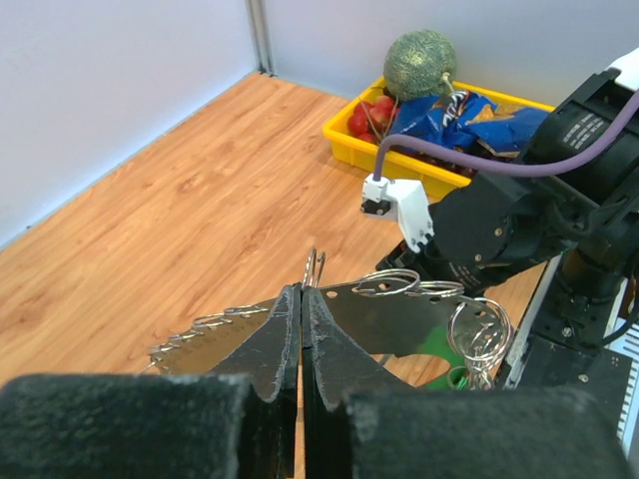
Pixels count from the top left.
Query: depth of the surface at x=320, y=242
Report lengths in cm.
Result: about 62.9 centimeters
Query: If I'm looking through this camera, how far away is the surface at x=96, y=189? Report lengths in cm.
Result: about 74.7 centimeters
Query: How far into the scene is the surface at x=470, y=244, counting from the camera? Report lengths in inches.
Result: about 11.5 inches
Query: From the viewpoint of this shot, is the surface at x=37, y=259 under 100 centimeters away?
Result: yes
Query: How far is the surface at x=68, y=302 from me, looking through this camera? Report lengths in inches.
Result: about 23.0 inches
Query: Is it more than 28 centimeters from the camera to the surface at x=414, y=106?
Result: yes
